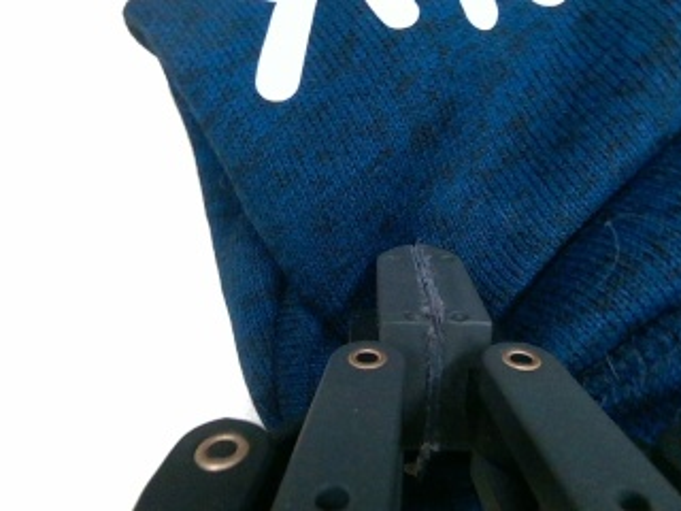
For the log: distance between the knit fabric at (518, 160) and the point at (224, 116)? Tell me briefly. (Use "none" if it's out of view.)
The distance from the knit fabric at (518, 160) to the point at (224, 116) is 3.3 inches.
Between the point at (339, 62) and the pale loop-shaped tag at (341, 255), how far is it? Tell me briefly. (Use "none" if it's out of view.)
none
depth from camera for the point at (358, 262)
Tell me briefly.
The point at (358, 262) has a depth from the camera of 4.8 inches.
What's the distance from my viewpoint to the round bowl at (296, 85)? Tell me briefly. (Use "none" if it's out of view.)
none
